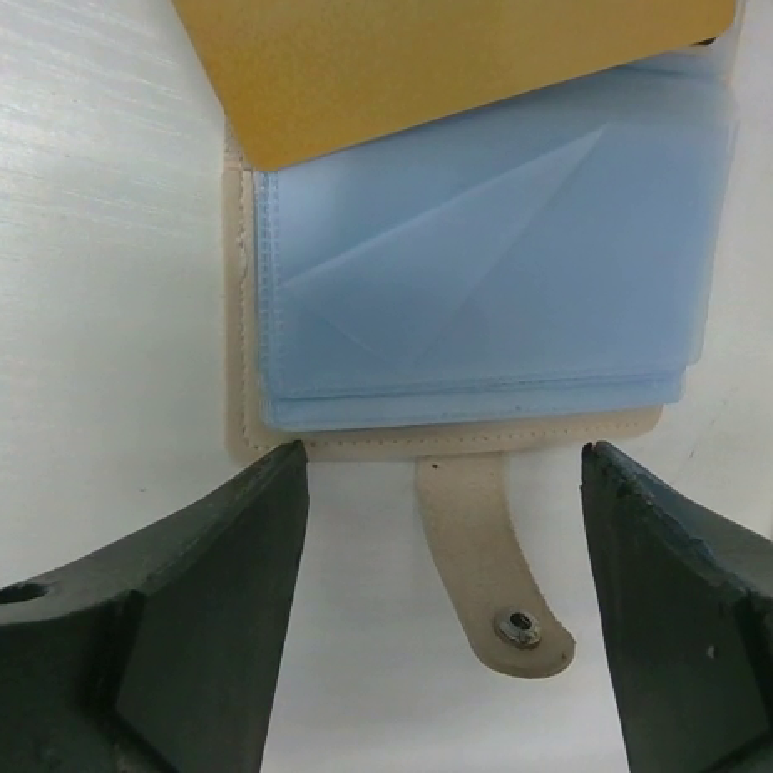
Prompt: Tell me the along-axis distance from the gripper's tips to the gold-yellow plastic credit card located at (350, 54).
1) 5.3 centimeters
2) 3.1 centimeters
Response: 2) 3.1 centimeters

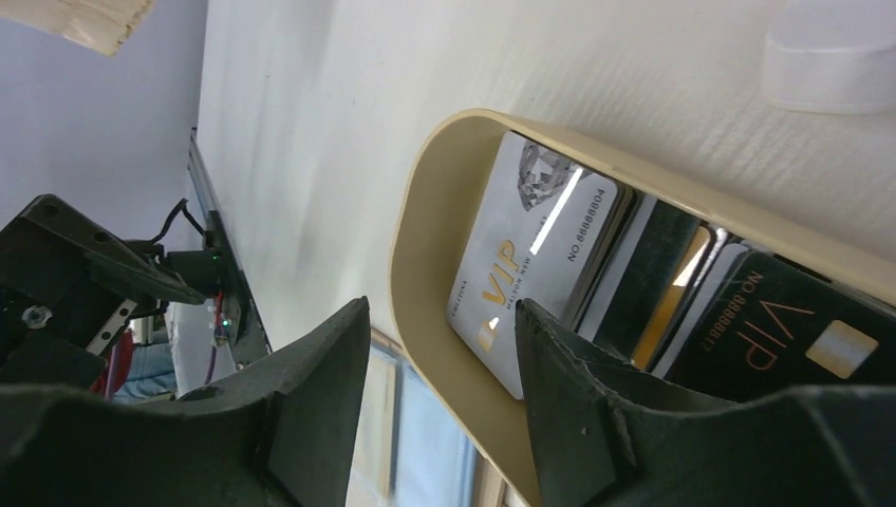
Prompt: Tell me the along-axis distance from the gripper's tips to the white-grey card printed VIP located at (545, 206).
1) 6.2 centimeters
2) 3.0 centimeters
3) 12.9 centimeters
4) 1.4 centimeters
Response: 2) 3.0 centimeters

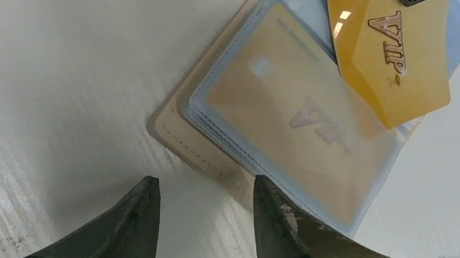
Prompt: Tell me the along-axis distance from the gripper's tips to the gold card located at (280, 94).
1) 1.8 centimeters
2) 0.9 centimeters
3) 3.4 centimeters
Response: 3) 3.4 centimeters

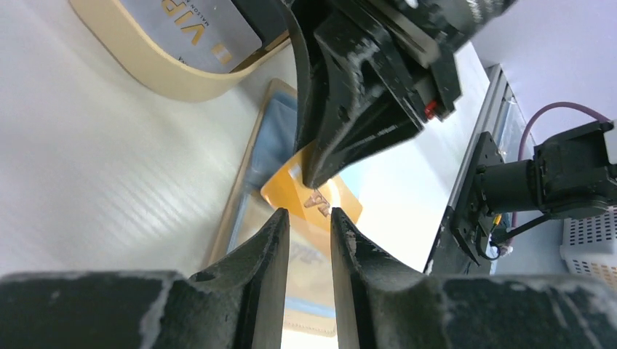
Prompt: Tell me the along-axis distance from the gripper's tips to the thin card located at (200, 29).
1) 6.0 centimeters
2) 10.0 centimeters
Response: 2) 10.0 centimeters

